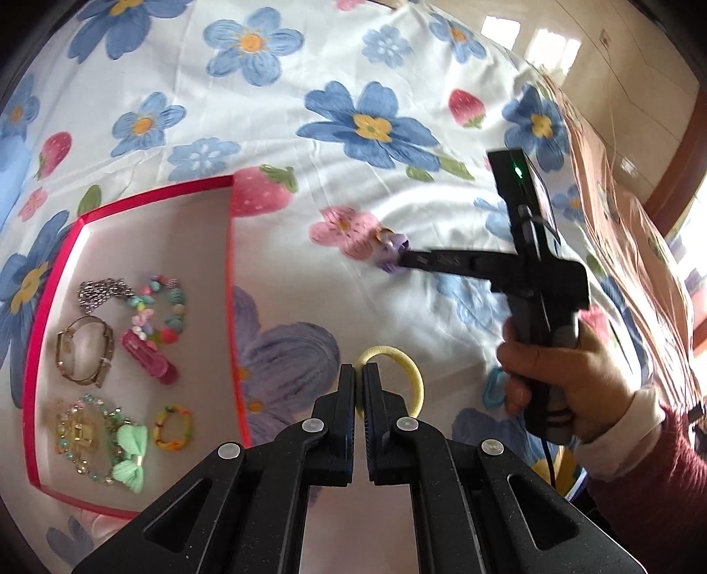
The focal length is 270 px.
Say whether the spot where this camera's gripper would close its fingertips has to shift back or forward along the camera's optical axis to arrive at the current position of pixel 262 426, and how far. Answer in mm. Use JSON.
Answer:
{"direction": "forward", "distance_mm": 25}

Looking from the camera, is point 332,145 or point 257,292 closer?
point 257,292

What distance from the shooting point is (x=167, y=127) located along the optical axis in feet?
0.98

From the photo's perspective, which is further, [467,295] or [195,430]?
[467,295]

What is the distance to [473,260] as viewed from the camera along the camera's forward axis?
0.530ft

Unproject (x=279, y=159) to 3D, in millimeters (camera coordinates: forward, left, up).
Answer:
(342, 113, 205)

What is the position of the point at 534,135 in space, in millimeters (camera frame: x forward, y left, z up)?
(538, -499, 470)

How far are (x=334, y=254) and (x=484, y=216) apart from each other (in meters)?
0.26

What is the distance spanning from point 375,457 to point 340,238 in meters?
0.24

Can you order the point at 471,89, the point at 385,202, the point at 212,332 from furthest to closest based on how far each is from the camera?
the point at 471,89 > the point at 385,202 > the point at 212,332

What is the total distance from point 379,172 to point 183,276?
0.998 ft

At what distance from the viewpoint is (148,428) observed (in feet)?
0.41

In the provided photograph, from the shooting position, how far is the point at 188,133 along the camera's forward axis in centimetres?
32.0

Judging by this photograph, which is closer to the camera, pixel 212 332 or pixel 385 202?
pixel 212 332

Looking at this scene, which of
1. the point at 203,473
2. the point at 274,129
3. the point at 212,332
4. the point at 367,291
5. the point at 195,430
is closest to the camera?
the point at 203,473

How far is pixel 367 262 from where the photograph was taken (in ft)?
0.90

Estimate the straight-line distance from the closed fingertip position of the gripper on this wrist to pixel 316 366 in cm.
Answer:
6.5

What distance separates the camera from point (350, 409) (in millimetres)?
88

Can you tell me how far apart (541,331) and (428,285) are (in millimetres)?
137

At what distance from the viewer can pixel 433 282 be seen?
0.27 m

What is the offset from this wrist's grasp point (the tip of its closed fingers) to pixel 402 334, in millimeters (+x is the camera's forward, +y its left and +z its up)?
(92, -37, 8)

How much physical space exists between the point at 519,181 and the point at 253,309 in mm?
215

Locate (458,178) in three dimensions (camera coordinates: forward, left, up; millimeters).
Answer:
(445, -188, 231)

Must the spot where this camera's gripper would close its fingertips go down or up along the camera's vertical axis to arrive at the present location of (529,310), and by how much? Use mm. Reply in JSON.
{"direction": "up", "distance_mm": 30}

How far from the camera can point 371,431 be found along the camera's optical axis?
0.253 ft

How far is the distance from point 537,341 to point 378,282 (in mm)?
152

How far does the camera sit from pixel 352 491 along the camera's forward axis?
0.14 meters
